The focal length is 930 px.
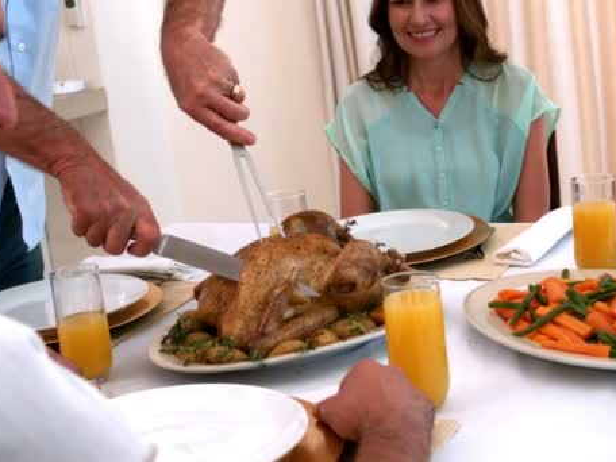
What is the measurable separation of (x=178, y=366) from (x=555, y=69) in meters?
2.52

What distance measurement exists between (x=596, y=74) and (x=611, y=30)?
0.55 ft

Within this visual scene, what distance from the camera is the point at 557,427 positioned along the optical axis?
1013mm

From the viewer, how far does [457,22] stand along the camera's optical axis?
2454 mm

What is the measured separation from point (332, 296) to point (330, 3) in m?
2.65

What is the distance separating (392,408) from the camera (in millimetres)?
963

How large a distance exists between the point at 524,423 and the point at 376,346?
1.07ft

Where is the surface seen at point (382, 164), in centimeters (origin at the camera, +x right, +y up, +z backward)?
(21, 19, -259)

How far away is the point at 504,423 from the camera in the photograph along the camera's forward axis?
1039 mm

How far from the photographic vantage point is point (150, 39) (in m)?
3.38

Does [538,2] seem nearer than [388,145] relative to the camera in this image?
No

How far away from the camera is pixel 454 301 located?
1.47m

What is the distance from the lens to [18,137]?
1.67 meters

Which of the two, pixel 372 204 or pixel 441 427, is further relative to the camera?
pixel 372 204

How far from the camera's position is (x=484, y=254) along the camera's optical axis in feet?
5.59

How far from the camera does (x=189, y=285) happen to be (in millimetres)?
1719

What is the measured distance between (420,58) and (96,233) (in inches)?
53.1

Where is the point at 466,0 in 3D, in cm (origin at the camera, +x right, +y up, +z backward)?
(41, 60, -243)

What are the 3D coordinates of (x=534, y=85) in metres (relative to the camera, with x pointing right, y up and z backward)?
(0.61, 0.39, -2.49)

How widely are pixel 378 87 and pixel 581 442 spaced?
5.79ft

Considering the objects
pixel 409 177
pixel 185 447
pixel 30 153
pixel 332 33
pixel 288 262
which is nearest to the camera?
pixel 185 447

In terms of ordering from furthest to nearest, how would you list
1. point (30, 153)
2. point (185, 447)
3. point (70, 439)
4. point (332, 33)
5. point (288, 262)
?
point (332, 33) → point (30, 153) → point (288, 262) → point (185, 447) → point (70, 439)
